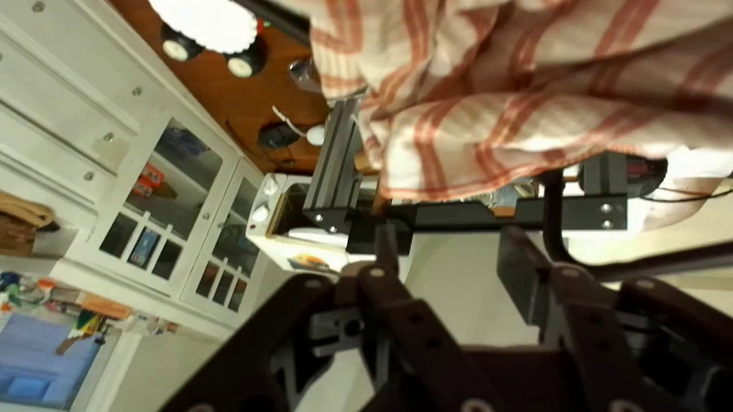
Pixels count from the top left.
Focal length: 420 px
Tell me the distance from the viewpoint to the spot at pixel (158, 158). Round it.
206 cm
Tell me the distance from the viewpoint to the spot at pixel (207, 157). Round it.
232 cm
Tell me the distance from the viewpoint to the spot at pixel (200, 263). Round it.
221 cm
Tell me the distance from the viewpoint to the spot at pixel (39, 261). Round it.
160 cm
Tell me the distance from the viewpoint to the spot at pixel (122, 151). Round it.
180 cm
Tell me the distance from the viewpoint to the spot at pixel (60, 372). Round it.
200 cm
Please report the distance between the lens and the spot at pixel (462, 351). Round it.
9 cm
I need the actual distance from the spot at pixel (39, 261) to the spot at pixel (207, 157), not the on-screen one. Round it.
94 cm
